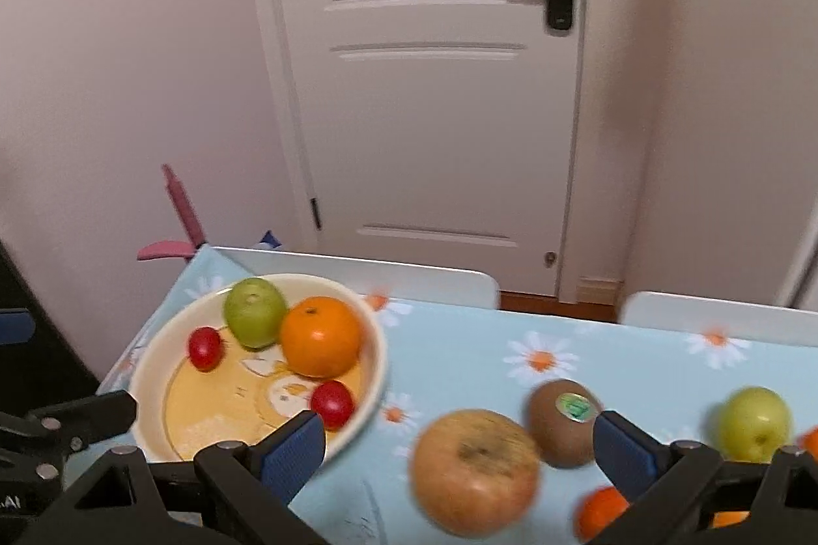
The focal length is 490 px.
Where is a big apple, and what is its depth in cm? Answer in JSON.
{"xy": [474, 471], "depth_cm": 23.2}
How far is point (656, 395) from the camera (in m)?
0.335
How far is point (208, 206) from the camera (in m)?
1.049
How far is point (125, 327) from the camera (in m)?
0.820
